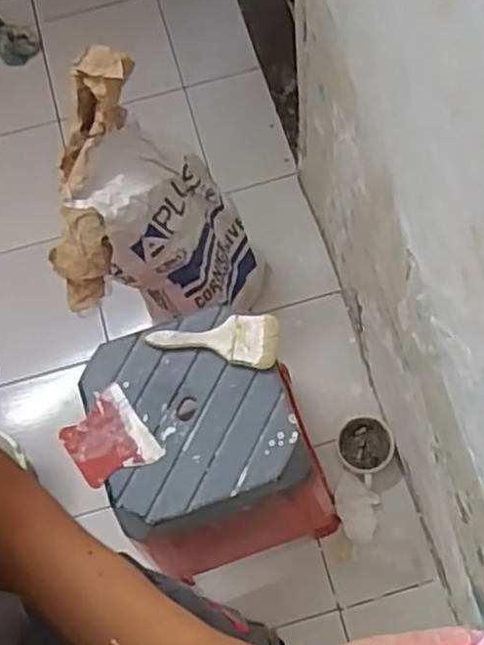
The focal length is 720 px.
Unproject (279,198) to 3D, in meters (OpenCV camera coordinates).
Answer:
(0.087, -0.281, 1.655)

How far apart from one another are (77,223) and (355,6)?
0.55 metres

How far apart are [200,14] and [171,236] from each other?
0.95m

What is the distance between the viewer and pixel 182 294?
1.33m

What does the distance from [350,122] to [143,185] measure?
33.7 centimetres

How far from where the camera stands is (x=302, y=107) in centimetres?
139.5

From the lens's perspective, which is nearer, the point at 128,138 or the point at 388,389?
the point at 128,138

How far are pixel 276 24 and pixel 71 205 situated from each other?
0.95m

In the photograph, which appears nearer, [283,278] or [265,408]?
[265,408]

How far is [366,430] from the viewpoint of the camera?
1.37 meters

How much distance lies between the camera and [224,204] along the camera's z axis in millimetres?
1324

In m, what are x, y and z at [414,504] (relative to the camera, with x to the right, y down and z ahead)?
(0.323, 0.342, 1.314)

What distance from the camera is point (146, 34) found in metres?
1.92

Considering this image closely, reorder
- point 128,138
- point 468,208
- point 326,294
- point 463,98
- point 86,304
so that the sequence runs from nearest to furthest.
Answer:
1. point 463,98
2. point 468,208
3. point 128,138
4. point 86,304
5. point 326,294

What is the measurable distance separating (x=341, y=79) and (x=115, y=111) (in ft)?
1.15

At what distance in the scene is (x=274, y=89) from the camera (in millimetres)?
1779

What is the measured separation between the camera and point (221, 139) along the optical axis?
1.73 m

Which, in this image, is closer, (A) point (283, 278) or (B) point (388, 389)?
(B) point (388, 389)

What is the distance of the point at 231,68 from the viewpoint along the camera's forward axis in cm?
179.5

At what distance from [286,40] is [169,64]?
29.3 cm

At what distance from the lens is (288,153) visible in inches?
65.70

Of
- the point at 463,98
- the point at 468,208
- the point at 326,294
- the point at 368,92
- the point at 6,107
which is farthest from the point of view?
the point at 6,107

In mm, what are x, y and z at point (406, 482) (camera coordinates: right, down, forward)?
(314, 305, 1341)
